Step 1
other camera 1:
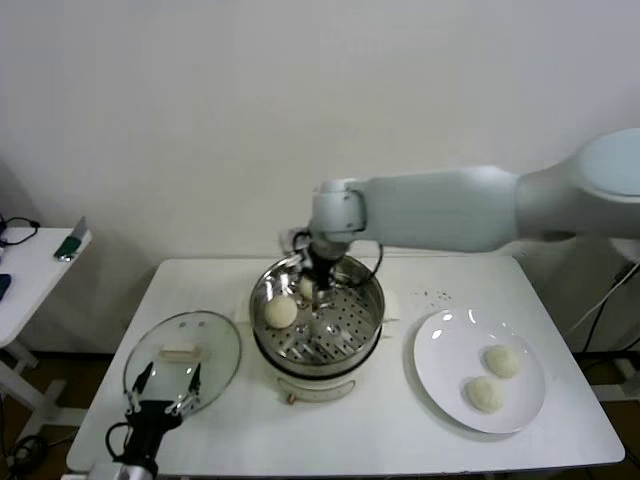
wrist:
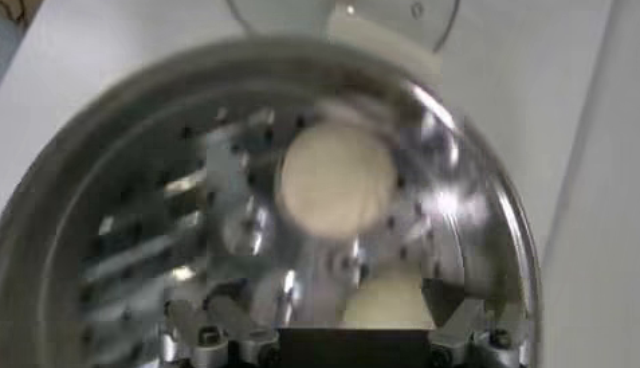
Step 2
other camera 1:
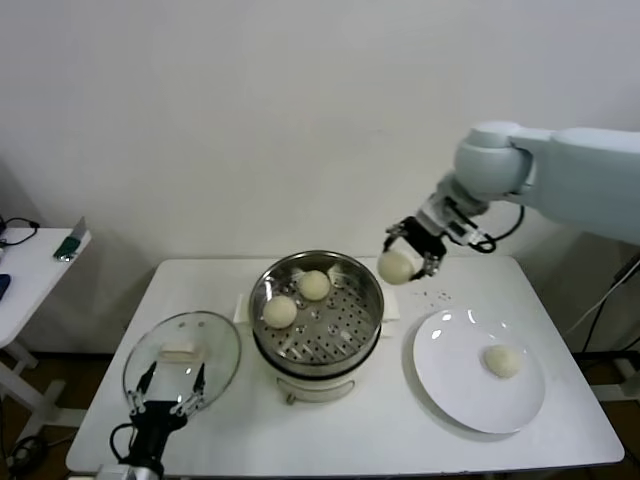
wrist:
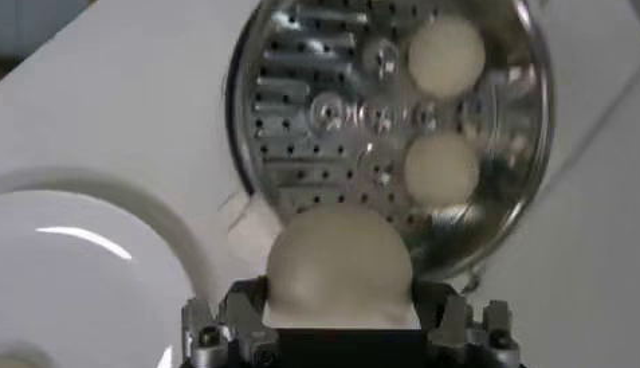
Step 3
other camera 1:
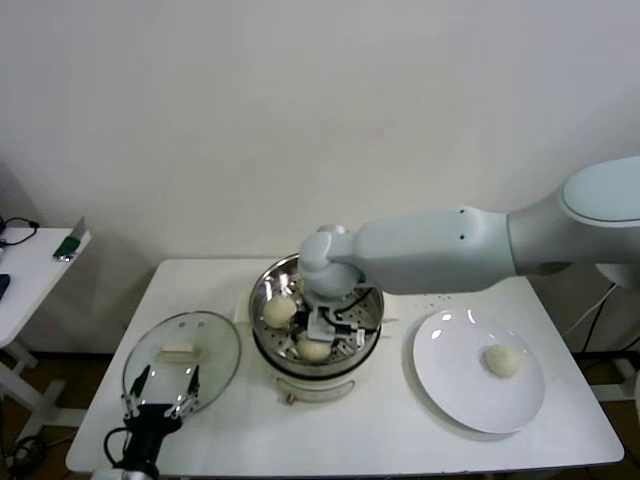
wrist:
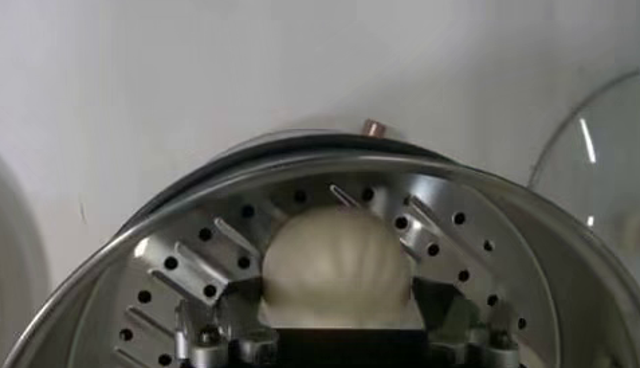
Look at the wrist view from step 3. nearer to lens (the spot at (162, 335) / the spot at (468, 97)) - the spot at (162, 335)
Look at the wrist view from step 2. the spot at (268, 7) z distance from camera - 12.9 in
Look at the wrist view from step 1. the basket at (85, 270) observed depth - 10.3 in
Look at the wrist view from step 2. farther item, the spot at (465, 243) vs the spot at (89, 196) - the spot at (89, 196)
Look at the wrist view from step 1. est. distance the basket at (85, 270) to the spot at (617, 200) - 19.8 in
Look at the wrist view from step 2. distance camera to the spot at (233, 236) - 13.3 in
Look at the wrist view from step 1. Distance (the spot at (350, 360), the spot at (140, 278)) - 6.7 in
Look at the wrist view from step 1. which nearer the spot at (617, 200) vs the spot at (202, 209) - the spot at (202, 209)
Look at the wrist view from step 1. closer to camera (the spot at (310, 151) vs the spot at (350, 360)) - the spot at (350, 360)
